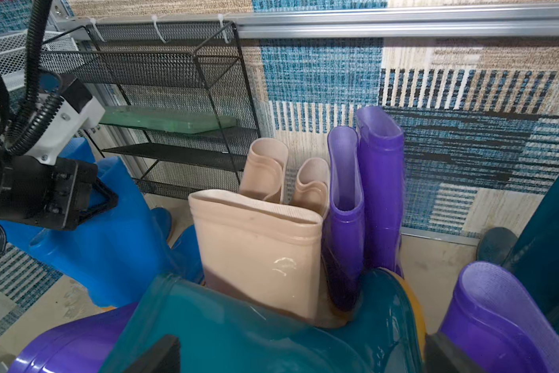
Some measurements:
<question>To move the purple boot @ (x=382, y=140) closer to the middle of the picture, which way would it have to go, left or right?</question>
<answer>left</answer>
<question>If a scanner read the photo column by column starting from the left, which would it reach first: the beige boot @ (x=258, y=239) or the purple boot @ (x=382, y=140)?</question>
<answer>the beige boot</answer>
<question>If the image is read out row by row starting from the top, is the beige boot @ (x=258, y=239) reached before the purple boot @ (x=382, y=140)?</question>
<answer>no</answer>
